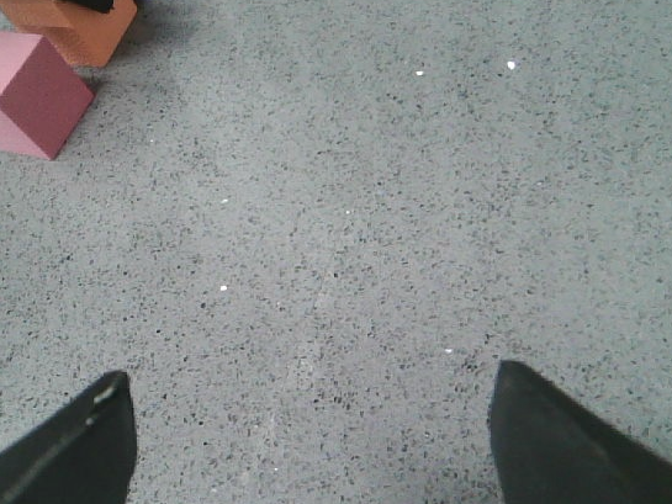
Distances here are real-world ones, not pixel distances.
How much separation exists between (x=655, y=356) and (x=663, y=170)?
0.320 ft

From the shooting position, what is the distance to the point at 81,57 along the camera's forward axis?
44.9 cm

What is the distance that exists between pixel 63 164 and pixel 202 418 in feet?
0.716

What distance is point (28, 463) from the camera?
0.080 meters

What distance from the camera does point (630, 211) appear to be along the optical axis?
0.998ft

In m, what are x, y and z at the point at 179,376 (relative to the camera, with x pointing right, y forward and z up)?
(-0.082, 0.317, -0.065)

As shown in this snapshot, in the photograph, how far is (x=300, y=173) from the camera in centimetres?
36.3

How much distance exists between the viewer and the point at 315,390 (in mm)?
297

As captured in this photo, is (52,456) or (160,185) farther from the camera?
(160,185)

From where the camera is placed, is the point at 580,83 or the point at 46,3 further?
the point at 46,3

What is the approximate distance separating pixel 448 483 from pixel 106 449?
197 millimetres

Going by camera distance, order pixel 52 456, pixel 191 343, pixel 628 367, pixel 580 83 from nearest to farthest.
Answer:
pixel 52 456
pixel 628 367
pixel 191 343
pixel 580 83

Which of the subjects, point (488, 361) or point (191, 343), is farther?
point (191, 343)

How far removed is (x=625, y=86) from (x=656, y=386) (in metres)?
0.166

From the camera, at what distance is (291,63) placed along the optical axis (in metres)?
0.409

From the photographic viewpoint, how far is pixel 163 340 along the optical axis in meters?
0.329

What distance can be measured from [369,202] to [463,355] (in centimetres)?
10.1

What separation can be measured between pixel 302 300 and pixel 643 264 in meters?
0.164

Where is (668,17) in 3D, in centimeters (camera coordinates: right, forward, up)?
(18.9, 35.5, 13.3)

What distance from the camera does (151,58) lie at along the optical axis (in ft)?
1.463

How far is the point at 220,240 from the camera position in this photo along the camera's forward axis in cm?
35.2

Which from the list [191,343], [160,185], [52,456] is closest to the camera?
[52,456]

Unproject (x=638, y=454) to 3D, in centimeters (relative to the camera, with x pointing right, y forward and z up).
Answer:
(4.0, 8.4, -2.7)
